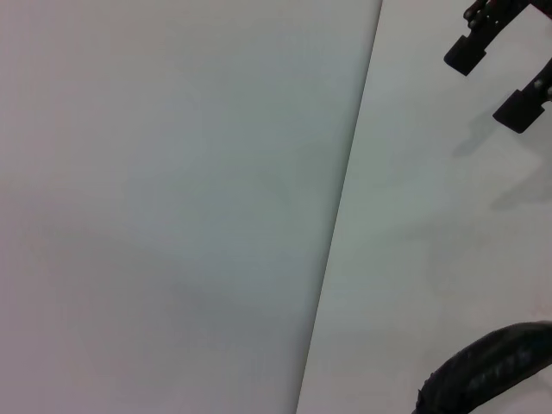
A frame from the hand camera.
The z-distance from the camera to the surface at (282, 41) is 46 centimeters.
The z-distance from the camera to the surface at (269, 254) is 42 centimeters.
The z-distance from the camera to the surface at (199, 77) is 38 centimeters.
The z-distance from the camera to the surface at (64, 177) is 30 centimeters.
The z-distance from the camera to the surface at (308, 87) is 48 centimeters.
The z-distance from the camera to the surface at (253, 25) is 43 centimeters.
